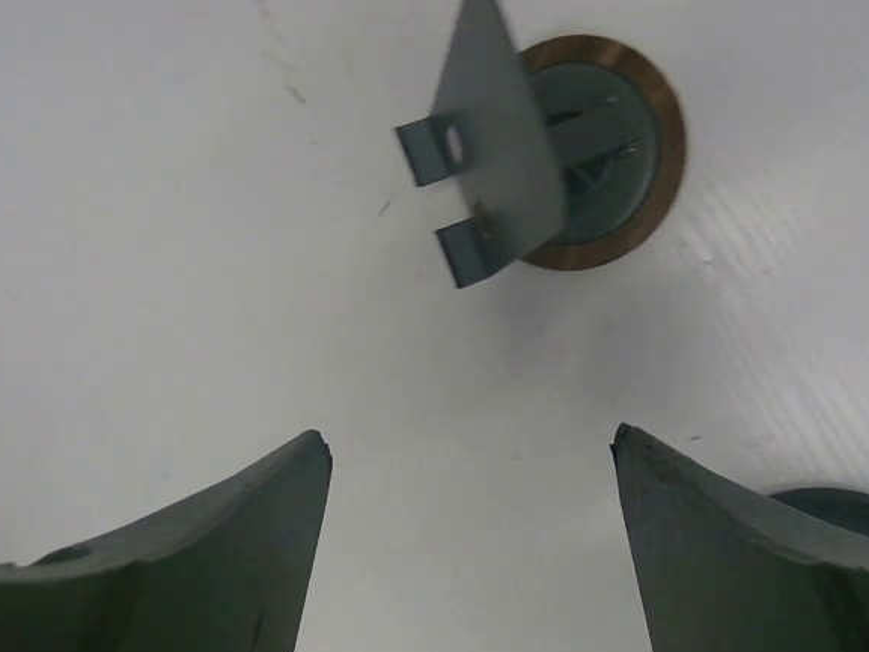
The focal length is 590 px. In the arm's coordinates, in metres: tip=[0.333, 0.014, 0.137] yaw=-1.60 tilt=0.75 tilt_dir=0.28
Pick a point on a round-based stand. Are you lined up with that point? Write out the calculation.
Round-based stand: at (619, 191)
Where the gripper would land if lowered straight down: (550, 359)
Error right in the image ~ 0.029 m
Error up in the image ~ 0.071 m
Image right, in the arm's axes = (cos(yaw), sin(yaw)) = (cos(-1.60), sin(-1.60)) = (-0.029, -1.000)
Image up, in the arm's axes = (-sin(yaw), cos(yaw)) = (1.000, -0.029)
Move = error right * image right + error up * image up = 0.029 * (-0.029, -1.000) + 0.071 * (1.000, -0.029) = (0.070, -0.031) m
Target = tip + move = (0.333, 0.014) + (0.070, -0.031) = (0.403, -0.017) m
Distance to move = sqrt(0.070**2 + (-0.031)**2) = 0.077 m
Lined up (within 0.02 m)? 0.077 >= 0.02, so no
